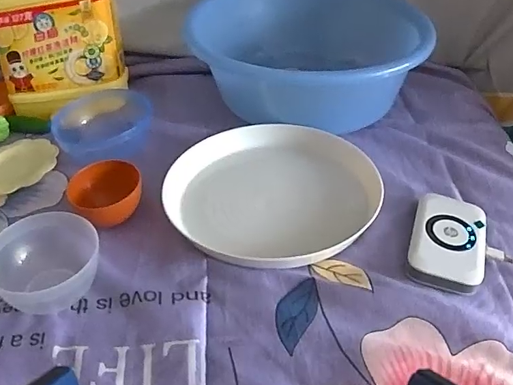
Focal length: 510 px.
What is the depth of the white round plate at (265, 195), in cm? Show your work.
Real size ≈ 18.9 cm
Edges: (162, 196), (383, 196)
Size in pixels = 383 - 162 = 221 px
Distance from the camera = focal length × real size / size in pixels = 510 × 18.9 / 221 = 43.6 cm
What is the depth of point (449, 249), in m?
0.369
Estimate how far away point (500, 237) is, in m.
0.401
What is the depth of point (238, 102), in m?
0.514
